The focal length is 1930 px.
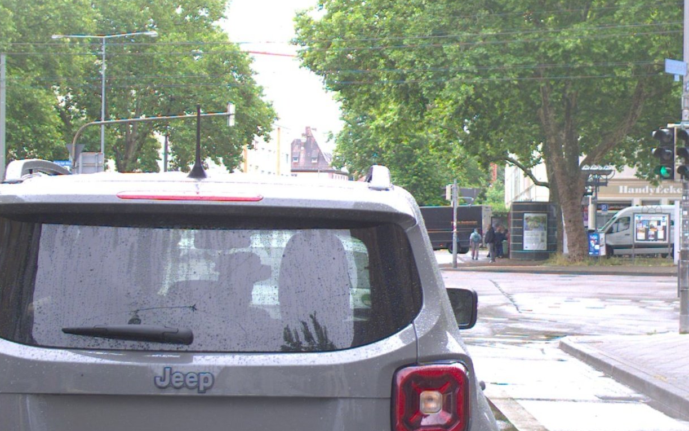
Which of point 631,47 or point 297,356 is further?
point 631,47

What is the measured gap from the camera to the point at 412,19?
72.6 meters

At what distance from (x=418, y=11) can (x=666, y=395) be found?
5647 cm

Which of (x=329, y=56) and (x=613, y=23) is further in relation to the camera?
(x=329, y=56)

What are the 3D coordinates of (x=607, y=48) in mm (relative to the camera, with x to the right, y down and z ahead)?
(9618, -6090, 70572)

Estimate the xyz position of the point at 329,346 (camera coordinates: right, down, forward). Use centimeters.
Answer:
(-4, 33, 497)

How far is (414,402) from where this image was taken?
5034 mm

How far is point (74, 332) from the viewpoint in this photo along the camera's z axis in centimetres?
493

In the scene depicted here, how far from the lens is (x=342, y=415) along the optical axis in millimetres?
4979

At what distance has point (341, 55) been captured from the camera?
73.8 meters

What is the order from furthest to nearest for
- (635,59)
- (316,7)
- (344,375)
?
(316,7), (635,59), (344,375)

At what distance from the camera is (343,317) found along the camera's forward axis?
5.03m

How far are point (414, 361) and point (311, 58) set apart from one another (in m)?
73.1

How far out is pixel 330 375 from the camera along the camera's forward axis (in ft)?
16.2

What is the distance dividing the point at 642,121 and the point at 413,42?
10.3m

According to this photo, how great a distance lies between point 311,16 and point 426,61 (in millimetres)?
6708

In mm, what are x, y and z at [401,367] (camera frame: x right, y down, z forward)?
(149, 394, 5023)

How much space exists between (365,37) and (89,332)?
68591mm

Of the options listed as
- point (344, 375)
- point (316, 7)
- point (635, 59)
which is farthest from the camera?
point (316, 7)

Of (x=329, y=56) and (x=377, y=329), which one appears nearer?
(x=377, y=329)

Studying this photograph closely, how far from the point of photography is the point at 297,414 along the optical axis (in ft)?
16.3

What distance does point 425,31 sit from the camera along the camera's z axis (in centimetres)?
7229

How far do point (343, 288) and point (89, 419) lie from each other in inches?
28.9
